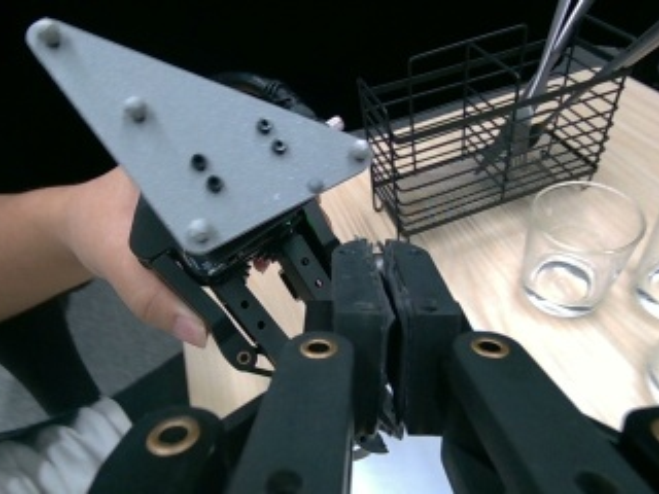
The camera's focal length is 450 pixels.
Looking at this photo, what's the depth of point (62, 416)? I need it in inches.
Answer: 16.1 in
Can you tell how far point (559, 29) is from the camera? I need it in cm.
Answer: 38.7 cm
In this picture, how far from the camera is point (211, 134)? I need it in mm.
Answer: 119 mm
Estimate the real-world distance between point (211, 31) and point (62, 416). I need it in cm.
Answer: 46.7 cm
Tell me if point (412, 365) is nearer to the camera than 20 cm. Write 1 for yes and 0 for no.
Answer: 1
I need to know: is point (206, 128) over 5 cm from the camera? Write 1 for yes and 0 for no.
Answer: 1
